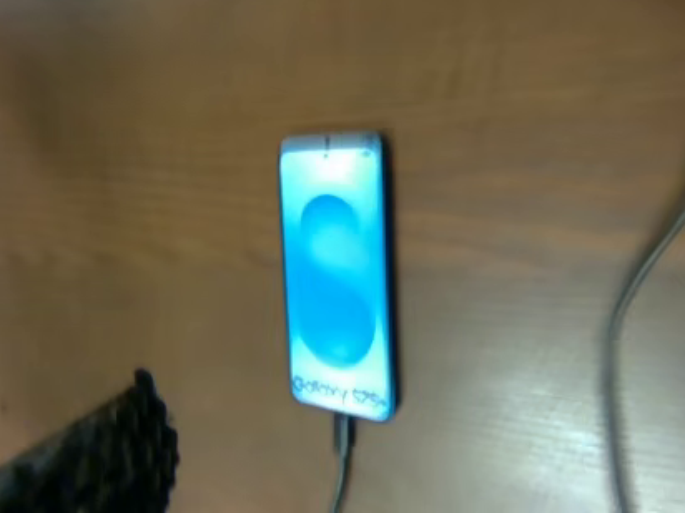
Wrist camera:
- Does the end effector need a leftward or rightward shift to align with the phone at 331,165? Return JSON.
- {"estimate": "left"}
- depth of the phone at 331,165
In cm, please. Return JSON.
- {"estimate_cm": 30.6}
